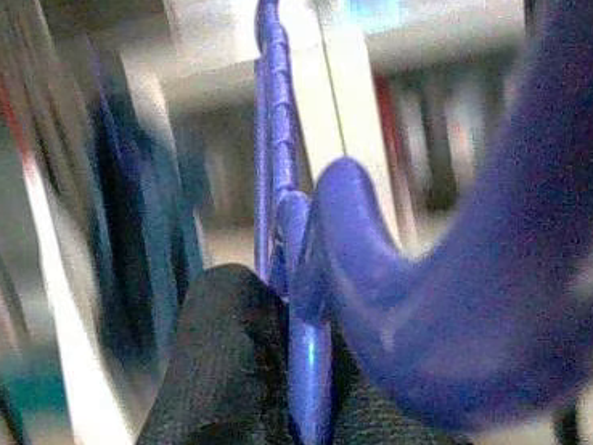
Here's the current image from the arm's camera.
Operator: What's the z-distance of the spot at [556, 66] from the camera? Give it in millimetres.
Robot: The depth is 50 millimetres.
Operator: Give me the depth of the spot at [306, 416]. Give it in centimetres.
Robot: Approximately 6.6 centimetres.
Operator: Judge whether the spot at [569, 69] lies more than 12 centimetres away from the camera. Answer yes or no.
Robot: No
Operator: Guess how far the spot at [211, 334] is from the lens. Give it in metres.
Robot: Its depth is about 0.070 metres.
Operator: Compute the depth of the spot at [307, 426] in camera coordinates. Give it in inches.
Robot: 2.6 inches from the camera.
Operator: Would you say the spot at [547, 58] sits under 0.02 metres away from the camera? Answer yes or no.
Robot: No
